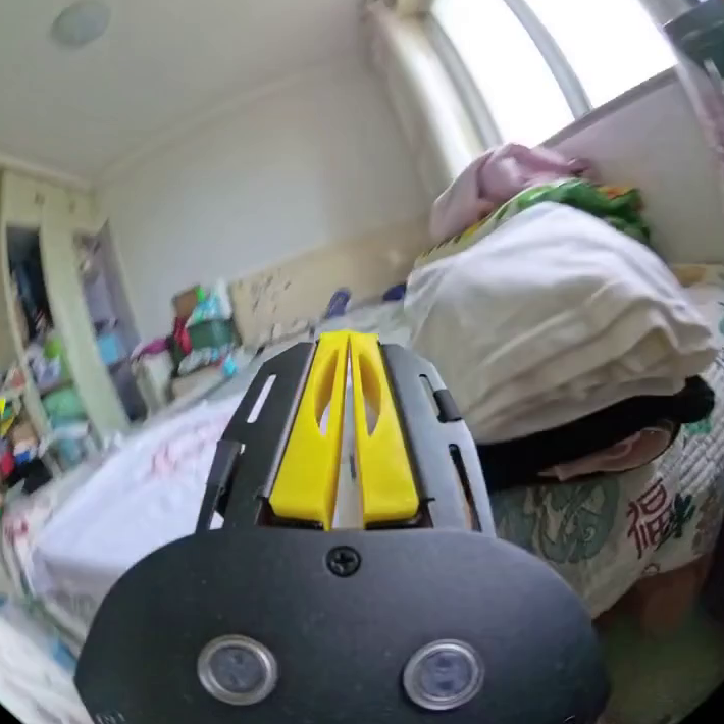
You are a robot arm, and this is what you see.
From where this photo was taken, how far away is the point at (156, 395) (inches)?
109.6 in

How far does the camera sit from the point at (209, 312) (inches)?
113.6 in

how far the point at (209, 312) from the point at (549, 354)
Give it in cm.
330.5 cm

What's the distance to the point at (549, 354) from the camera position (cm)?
17.6 cm

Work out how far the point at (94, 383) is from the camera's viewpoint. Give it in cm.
256.3 cm

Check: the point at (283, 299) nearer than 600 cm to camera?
Yes

